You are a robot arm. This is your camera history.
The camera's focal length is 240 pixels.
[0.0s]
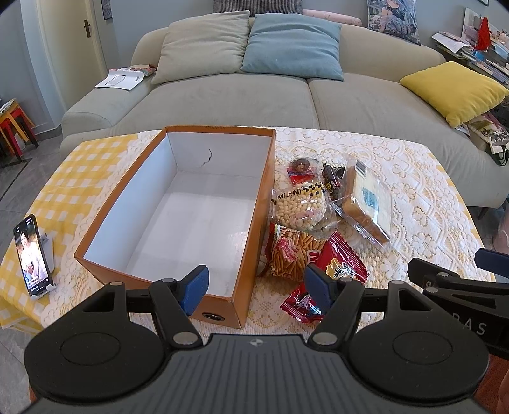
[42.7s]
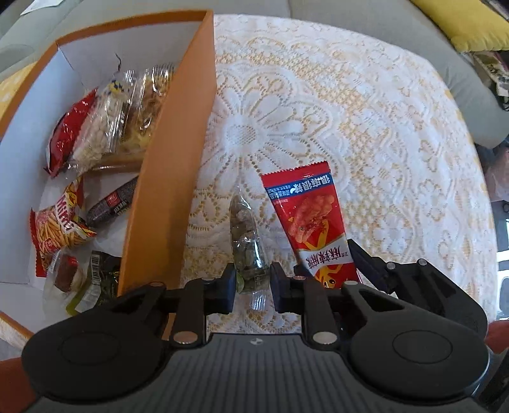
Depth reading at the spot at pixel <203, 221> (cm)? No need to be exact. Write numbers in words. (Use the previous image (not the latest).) forty-one centimetres
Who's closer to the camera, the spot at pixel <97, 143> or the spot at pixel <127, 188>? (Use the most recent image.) the spot at pixel <97, 143>
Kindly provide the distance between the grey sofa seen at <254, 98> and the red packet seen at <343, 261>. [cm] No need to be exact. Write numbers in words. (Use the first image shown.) sixty-five centimetres
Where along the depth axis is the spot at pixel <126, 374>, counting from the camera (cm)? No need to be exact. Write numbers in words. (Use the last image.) four centimetres
